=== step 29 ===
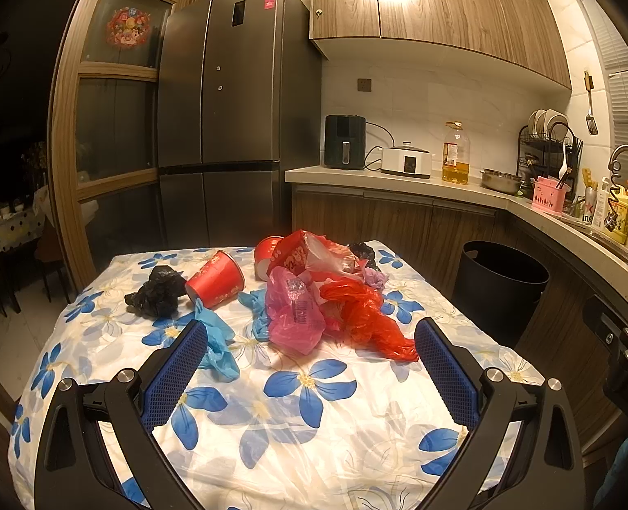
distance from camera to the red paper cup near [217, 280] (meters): 0.371
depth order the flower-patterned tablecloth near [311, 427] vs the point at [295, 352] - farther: point at [295, 352]
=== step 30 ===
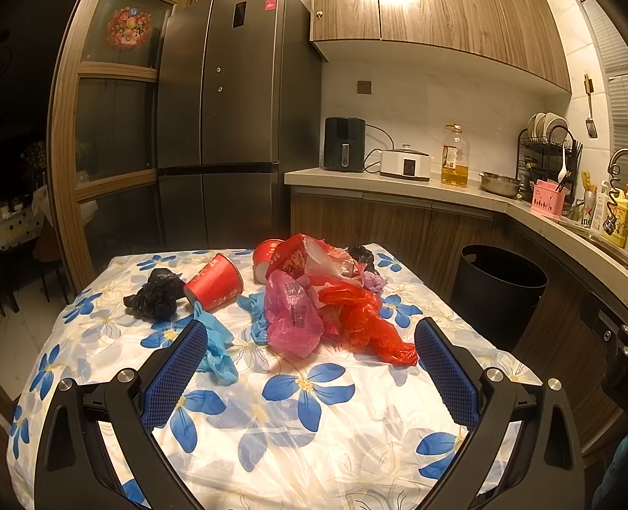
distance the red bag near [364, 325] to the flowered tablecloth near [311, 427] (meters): 0.144
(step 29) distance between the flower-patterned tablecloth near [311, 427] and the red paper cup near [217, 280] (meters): 0.256
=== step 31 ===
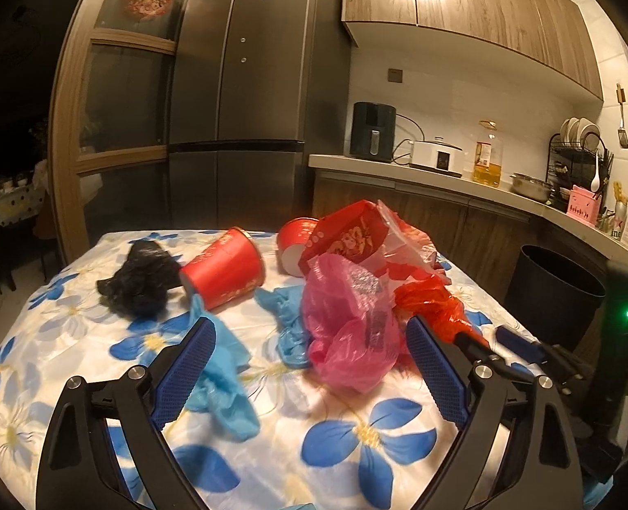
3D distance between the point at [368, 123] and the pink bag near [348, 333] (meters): 1.195
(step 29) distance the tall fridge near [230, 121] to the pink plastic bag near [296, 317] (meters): 0.957
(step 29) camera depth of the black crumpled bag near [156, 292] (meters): 0.311
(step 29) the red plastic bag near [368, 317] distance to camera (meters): 0.307
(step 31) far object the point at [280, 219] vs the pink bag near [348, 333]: point at [280, 219]
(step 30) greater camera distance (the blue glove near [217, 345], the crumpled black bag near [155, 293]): crumpled black bag
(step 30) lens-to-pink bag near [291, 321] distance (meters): 0.269
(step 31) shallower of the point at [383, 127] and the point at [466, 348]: point at [466, 348]
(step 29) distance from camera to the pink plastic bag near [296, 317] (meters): 0.268
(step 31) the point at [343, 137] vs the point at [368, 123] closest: point at [368, 123]
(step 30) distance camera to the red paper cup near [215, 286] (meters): 0.367
